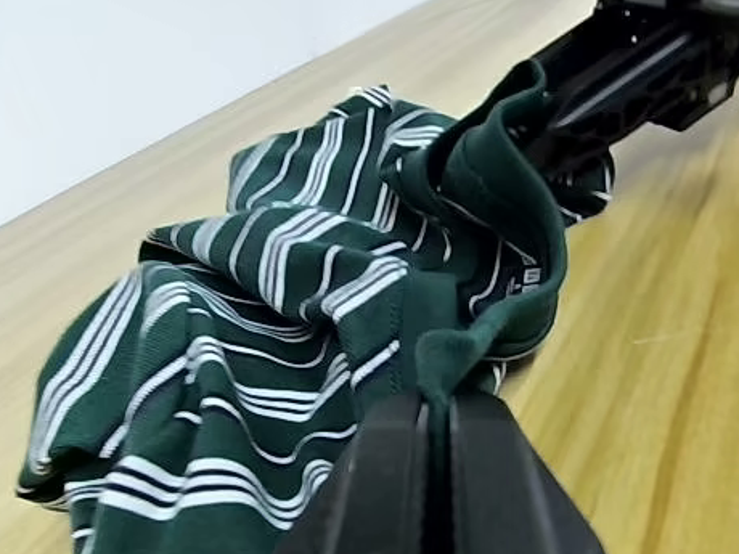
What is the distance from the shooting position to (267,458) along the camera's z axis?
0.111 m

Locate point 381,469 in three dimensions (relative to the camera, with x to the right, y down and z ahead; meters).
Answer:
(0.002, 0.026, 0.064)

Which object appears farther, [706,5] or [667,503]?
[706,5]

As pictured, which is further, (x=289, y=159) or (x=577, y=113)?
(x=289, y=159)

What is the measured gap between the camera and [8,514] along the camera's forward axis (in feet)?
0.574

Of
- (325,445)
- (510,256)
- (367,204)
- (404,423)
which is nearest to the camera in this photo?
(404,423)

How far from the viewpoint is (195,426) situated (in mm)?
112

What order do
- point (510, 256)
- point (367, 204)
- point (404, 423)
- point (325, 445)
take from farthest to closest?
point (367, 204) → point (510, 256) → point (325, 445) → point (404, 423)

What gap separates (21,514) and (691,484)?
20.9cm

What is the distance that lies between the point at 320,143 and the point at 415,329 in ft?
0.566

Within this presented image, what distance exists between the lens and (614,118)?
0.176 meters

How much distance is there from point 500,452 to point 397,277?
0.064m

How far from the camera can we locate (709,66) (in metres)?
0.181

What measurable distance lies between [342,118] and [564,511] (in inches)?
9.62

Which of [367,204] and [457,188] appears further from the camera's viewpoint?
[367,204]

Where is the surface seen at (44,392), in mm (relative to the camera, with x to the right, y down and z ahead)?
(-85, 31, 134)

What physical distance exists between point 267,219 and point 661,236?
0.140m

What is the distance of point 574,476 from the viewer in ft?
0.342

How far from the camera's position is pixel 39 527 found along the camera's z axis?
6.42 inches

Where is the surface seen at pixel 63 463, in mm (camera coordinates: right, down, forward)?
(-76, 47, 124)

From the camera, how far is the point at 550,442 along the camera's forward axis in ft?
0.376

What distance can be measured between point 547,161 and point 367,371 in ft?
0.363

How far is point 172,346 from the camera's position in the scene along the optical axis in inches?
5.20
